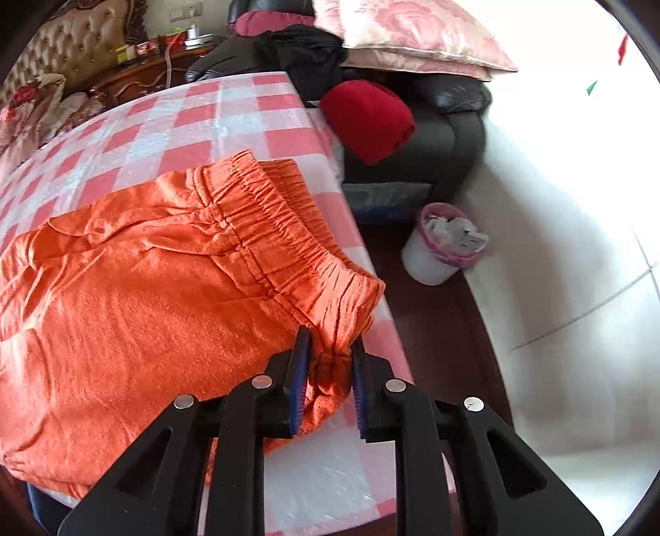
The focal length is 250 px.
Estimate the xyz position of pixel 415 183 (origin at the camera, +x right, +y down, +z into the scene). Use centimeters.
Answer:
(26.2, -29.1, 74.1)

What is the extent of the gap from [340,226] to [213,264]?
0.09 m

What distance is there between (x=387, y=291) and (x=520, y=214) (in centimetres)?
53.3

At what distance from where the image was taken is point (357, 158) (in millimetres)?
599

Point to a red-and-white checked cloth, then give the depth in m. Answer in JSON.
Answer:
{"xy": [197, 124], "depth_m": 0.231}

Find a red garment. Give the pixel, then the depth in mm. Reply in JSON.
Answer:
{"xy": [368, 117], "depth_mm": 471}

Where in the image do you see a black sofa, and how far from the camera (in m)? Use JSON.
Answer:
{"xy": [449, 128], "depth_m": 0.616}

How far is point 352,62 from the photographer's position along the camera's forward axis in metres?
0.50

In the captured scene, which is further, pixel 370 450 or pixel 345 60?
pixel 345 60

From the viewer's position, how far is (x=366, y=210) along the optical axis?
0.81 m

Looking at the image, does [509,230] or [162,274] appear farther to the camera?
[509,230]

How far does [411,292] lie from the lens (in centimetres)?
88.8

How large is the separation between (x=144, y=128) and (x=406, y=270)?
0.89 meters

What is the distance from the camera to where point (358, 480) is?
0.365ft

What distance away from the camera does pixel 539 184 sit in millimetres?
530

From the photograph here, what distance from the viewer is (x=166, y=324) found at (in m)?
0.12

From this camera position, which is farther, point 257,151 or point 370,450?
point 257,151

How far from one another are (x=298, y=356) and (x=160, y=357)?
9.0 cm

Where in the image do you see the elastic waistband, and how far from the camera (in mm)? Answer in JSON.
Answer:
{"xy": [284, 235], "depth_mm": 144}

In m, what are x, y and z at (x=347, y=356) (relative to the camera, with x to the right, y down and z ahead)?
(0.006, 0.036, 0.107)

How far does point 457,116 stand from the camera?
0.61 meters
